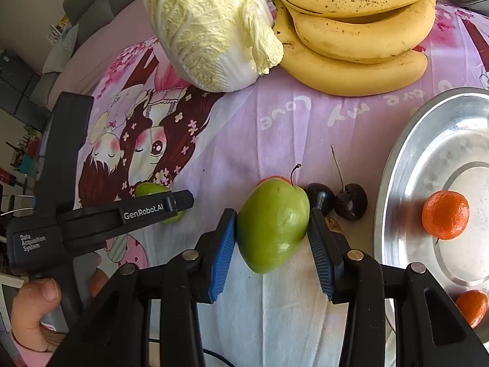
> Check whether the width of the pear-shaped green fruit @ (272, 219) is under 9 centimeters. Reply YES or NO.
YES
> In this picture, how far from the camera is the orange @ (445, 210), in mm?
In this image, the depth of the orange @ (445, 210) is roughly 109 millimeters.
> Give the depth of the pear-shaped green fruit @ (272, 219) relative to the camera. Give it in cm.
Relative to the camera, the pear-shaped green fruit @ (272, 219) sits at a depth of 10.6 centimeters.
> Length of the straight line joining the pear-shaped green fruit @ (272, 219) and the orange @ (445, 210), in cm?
A string stretched from the pear-shaped green fruit @ (272, 219) to the orange @ (445, 210) would measure 11.9 centimeters.
